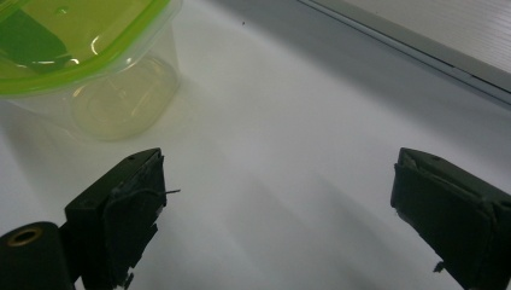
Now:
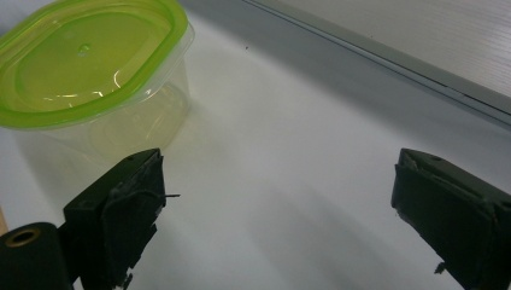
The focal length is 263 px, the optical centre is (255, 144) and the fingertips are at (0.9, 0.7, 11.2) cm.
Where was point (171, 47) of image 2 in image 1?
[156, 14]
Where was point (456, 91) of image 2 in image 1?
[463, 71]
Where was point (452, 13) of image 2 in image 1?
out of view
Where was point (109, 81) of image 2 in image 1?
[85, 48]
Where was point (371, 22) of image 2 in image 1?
out of view
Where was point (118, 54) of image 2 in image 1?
[97, 20]
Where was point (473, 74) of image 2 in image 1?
[482, 53]
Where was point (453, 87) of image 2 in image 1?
[461, 68]
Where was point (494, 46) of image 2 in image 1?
[505, 24]
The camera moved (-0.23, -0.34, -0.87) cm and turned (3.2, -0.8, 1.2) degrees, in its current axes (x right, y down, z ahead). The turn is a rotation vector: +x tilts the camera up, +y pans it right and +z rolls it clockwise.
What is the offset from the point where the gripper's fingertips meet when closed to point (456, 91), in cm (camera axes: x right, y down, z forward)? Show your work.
Same point in image 1: (463, 71)
Lens distortion: small
Without the rotation = (463, 71) rotated by (-3.2, 0.8, -1.2) degrees = (465, 82)
Parallax in x = 465 − 456 = 9 px, too small to triangulate
Estimated depth ≈ 15.8 cm
Right of the camera = (x − centre x) × depth ÷ focal length = (456 − 255) × 15.8 ÷ 263 = 12.1 cm
Down from the camera = (y − centre y) × depth ÷ focal length = (91 − 144) × 15.8 ÷ 263 = -3.2 cm
Offset = (right, down, depth) − fingertips = (12.1, -3.2, 15.8) − (0.9, 0.7, 11.2) = (11.2, -3.9, 4.6) cm
Would closing now pinch that exact spot? no
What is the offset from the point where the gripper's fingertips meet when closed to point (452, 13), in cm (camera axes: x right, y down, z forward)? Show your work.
Same point in image 1: out of view, so can't triangulate
Estimated depth ≈ 18.4 cm
Right of the camera ≈ 14.0 cm
Down from the camera ≈ -9.2 cm
Offset = (right, down, depth) − fingertips = (14.0, -9.2, 18.4) − (0.9, 0.7, 11.2) = (13.1, -9.9, 7.2) cm
Would closing now pinch that exact spot? no
